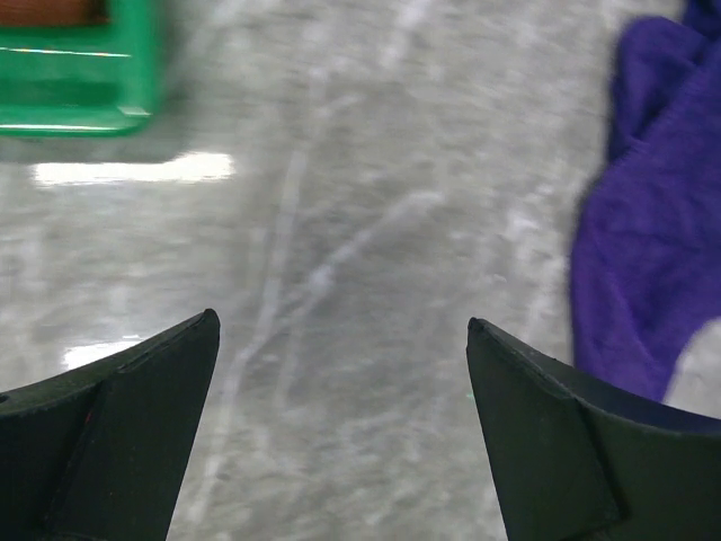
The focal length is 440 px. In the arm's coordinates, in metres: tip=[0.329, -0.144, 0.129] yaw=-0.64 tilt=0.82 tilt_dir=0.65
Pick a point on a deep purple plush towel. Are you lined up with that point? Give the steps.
Deep purple plush towel: pixel (647, 247)
Where the gripper would land if lowered straight down: (294, 282)
Offset right in the image ≈ 0.240 m
Offset up in the image ≈ 0.021 m
Image right, in the arm's axes = (cos(yaw), sin(yaw)) = (cos(-0.64), sin(-0.64)) = (0.802, -0.597)
Image up, in the arm's axes = (-sin(yaw), cos(yaw)) = (0.597, 0.802)
Move = offset right × image right + offset up × image up = 0.240 × (0.802, -0.597) + 0.021 × (0.597, 0.802) = (0.205, -0.126) m
Goal = tip + move = (0.329, -0.144) + (0.205, -0.126) = (0.534, -0.270) m
Distance to move = √(0.205² + (-0.126)²) = 0.241 m
Lined up (within 0.02 m)? 0.241 ≥ 0.02, so no
